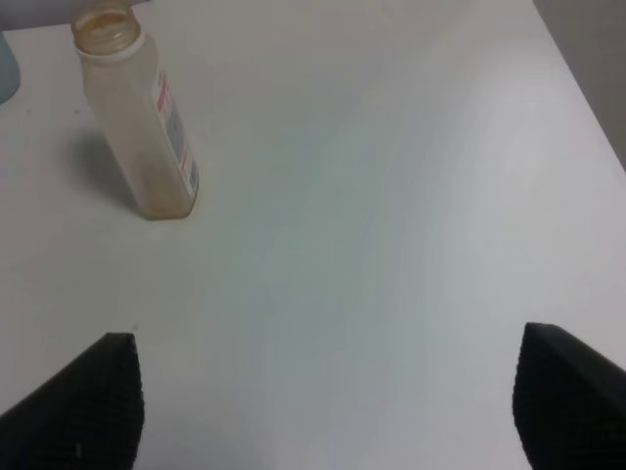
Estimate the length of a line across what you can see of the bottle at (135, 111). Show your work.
Physical size ~ 4.6 cm
Endpoints: (99, 124), (173, 98)
Size in the image = sqrt((173 - 99)**2 + (124 - 98)**2) = 78 px
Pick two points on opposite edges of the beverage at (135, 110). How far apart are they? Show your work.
Physical size ~ 4.7 cm
Endpoints: (98, 124), (173, 98)
Size in the image = sqrt((173 - 98)**2 + (124 - 98)**2) = 79 px
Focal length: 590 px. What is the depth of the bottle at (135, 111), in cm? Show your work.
Depth = focal length * physical size / size in the image = 590 * 4.6 / 78 = 34.8 cm
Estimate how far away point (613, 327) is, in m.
0.346
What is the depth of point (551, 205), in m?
0.403
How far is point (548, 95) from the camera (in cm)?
47.0
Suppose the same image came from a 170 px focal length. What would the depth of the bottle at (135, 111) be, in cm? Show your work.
Depth = focal length * physical size / size in the image = 170 * 4.6 / 78 = 10.0 cm
